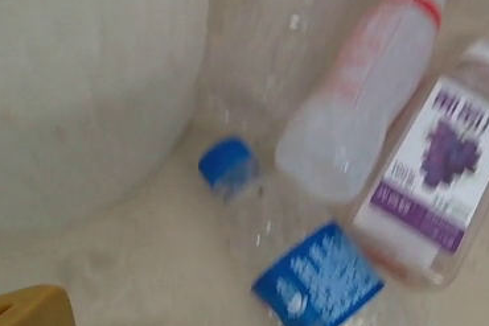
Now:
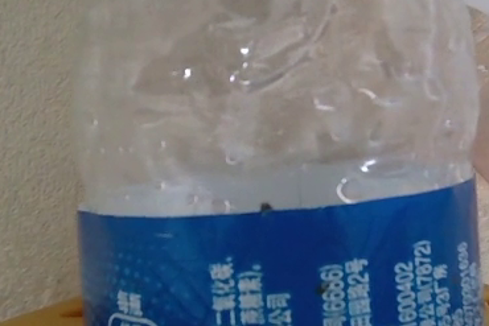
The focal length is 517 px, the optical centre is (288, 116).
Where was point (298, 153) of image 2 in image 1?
[278, 242]
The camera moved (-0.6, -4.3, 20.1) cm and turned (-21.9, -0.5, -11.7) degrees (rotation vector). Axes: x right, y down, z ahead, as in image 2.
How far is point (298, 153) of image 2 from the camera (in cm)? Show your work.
Match in image 1: (278, 242)
Lens distortion: small
With the camera's turn undone = (278, 242) rotated by (21.9, 0.5, 11.7) degrees = (278, 39)
Shift in y = 39 - 153 = -114 px
Pixels from centre = 39 - 116 = -77 px
Depth = (focal length * move down - pixels from centre * move ahead) / shift = (517 * (-4.3) - (-77) * 20.1) / (-114) = (-2223.1 - (-1547.7)) / (-114) = -675.4 / (-114) = 5.9 cm
